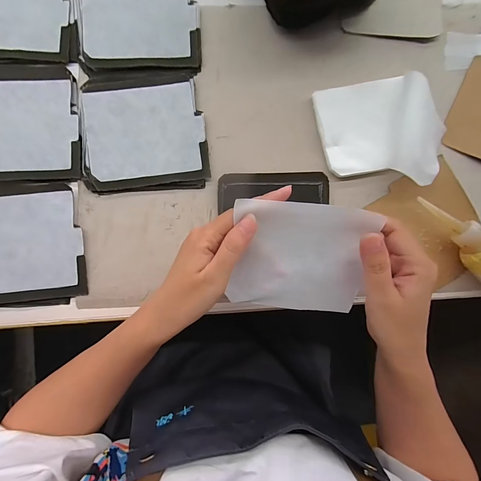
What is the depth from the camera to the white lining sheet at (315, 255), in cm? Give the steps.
Opposite edges: (233, 212), (384, 226)
Physical size across the line of sight ~ 13.7 cm
Size in the image = sqrt((384 - 233)**2 + (226 - 212)**2) = 152 px
Focal length ~ 290 px
Depth = focal length * physical size / size in the image = 290 * 13.7 / 152 = 26.1 cm
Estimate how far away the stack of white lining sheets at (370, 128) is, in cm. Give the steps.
Opposite edges: (317, 127), (445, 127)
Physical size across the line of sight ~ 15.0 cm
Size in the image = 445 - 317 = 128 px
Depth = focal length * physical size / size in the image = 290 * 15.0 / 128 = 34.0 cm
